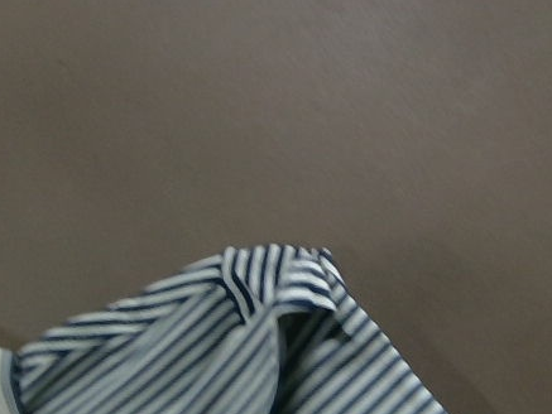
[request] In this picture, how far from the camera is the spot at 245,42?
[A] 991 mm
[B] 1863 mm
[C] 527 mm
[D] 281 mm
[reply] [D] 281 mm
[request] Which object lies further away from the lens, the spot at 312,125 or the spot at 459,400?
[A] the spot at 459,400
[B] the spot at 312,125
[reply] [B] the spot at 312,125
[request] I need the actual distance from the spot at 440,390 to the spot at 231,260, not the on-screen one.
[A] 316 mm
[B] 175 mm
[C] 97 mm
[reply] [C] 97 mm
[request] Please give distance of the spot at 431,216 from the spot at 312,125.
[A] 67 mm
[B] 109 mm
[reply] [A] 67 mm
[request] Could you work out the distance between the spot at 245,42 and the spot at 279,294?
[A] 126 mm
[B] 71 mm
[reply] [A] 126 mm
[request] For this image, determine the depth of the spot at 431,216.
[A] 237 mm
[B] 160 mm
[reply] [A] 237 mm
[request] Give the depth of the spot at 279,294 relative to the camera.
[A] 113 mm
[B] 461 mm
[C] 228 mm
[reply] [C] 228 mm
